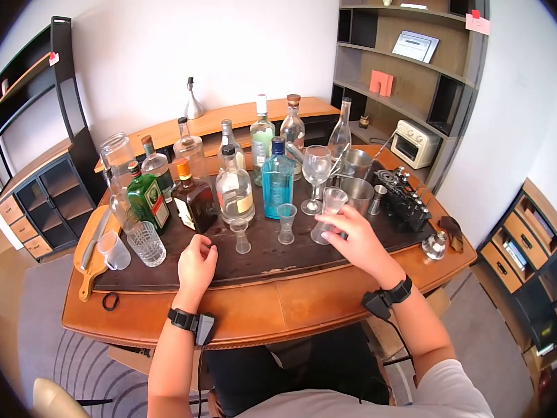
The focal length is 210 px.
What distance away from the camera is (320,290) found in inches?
17.64

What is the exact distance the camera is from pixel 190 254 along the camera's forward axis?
0.402 meters

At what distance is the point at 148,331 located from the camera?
35.6 centimetres

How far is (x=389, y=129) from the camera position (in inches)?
66.06

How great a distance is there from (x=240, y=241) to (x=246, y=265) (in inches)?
2.44

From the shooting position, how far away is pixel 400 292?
1.034 ft

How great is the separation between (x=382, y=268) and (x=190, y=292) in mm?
358

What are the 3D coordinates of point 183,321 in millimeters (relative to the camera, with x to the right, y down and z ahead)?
(-182, 213, 337)

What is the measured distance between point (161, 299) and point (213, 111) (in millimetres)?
1357

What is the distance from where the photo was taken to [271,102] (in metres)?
1.198

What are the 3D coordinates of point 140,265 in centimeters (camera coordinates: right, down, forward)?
(-39.0, 15.7, 49.6)

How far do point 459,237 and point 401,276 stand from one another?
1.359 ft

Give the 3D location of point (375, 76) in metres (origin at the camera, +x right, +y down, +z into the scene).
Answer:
(0.740, -1.025, 1.308)

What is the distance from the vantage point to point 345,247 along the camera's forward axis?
0.367 m

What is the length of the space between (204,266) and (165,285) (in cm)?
17.2

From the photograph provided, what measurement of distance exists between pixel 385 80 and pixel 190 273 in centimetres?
172.0

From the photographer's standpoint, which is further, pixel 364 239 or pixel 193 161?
pixel 193 161

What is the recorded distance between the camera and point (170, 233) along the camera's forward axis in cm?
56.5

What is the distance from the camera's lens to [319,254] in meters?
0.536
